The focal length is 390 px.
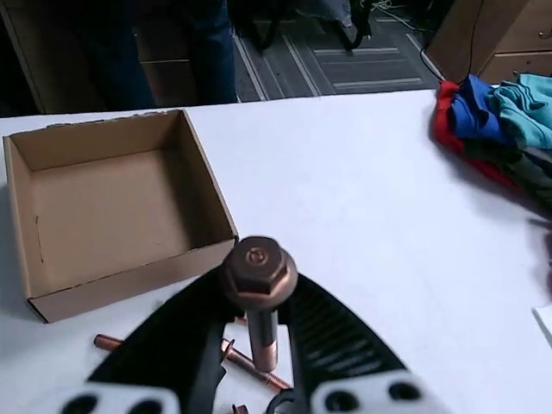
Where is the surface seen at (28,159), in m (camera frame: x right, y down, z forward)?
(-0.226, -0.044, 0.356)

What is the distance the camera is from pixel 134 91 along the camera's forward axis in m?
1.07

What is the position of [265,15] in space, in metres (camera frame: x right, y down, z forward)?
(-0.062, -1.059, 2.156)

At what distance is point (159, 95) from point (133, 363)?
1418mm

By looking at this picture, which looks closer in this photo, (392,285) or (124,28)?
(392,285)

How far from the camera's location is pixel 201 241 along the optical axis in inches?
14.29

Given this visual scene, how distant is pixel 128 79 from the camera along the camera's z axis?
102.2cm

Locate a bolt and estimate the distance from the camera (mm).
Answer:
(260,279), 106 mm

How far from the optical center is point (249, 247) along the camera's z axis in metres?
0.11

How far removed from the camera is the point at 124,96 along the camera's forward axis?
105.8 centimetres

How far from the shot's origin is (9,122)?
0.40 metres

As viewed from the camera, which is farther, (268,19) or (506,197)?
(268,19)

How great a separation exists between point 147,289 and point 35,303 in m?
0.08

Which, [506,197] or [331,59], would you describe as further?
[331,59]

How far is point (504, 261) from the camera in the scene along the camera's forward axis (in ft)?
1.39

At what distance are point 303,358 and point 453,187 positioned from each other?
0.44m

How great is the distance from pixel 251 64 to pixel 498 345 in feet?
5.85

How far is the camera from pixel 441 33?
218.5cm
